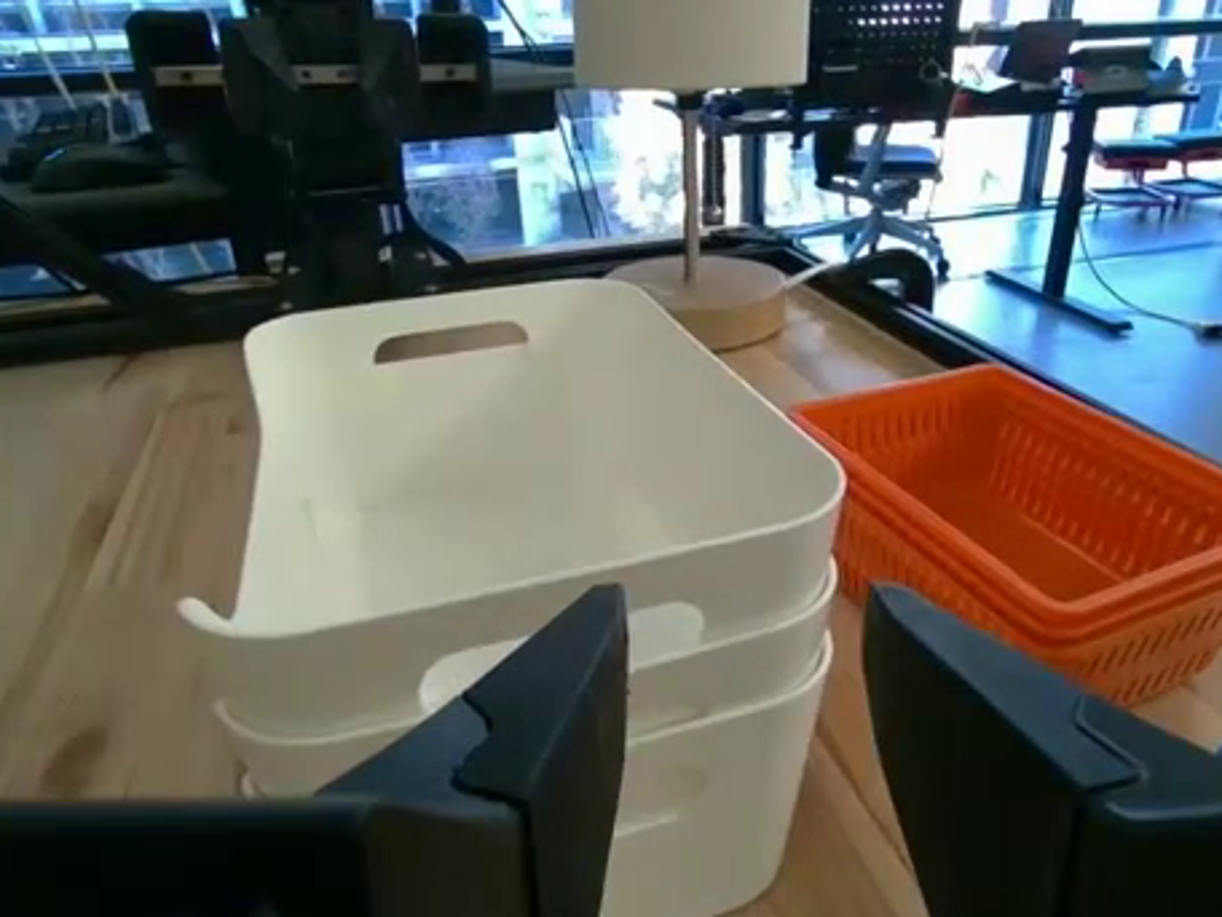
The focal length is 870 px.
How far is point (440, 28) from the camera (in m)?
0.516
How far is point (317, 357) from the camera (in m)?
0.315
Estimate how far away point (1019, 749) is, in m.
0.068
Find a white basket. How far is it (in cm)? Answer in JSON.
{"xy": [529, 454], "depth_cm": 36.4}
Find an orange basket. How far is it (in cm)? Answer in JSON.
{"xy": [1094, 524], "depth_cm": 35.7}
